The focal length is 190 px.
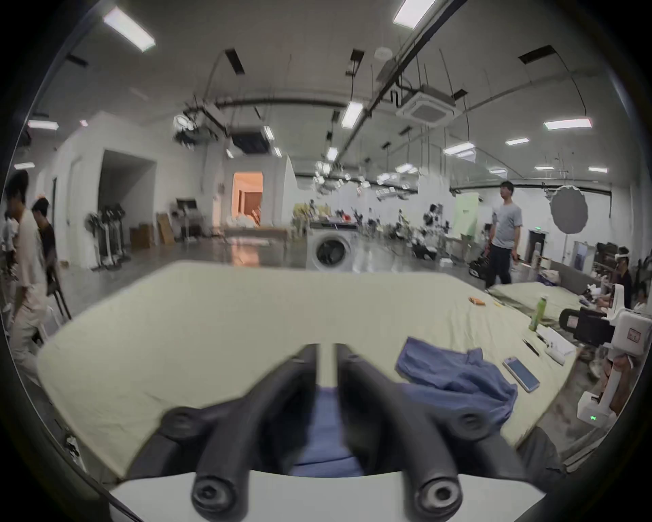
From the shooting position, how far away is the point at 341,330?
0.58m

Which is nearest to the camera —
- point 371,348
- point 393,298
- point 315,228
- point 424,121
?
point 371,348

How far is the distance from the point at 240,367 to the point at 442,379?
48.2cm

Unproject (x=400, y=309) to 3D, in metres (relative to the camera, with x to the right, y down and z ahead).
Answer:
(0.307, 0.200, 0.742)

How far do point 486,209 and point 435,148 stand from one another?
3.63 meters

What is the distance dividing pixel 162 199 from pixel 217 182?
224.2cm

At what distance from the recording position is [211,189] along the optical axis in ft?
18.25

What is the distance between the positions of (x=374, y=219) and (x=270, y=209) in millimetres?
4706

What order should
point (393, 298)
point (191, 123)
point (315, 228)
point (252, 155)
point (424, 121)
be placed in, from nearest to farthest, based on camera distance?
1. point (393, 298)
2. point (315, 228)
3. point (424, 121)
4. point (191, 123)
5. point (252, 155)

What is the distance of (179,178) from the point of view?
4.47 meters

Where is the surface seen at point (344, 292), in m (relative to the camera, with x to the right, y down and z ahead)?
(0.085, 0.145, 0.899)

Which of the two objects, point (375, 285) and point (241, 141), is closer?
point (375, 285)

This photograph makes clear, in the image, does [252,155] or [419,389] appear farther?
[252,155]

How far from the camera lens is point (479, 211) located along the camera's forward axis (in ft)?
14.12

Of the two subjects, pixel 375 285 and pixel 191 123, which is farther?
pixel 191 123

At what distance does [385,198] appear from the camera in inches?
334.04

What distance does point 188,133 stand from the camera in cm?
403.9

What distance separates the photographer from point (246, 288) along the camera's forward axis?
2.682 feet

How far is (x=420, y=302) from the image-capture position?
0.82 meters

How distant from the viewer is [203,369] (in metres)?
0.34

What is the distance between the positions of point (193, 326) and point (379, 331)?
592 millimetres

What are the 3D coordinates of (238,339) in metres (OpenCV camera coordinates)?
(-0.245, 0.218, 0.475)

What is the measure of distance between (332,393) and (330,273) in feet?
2.79
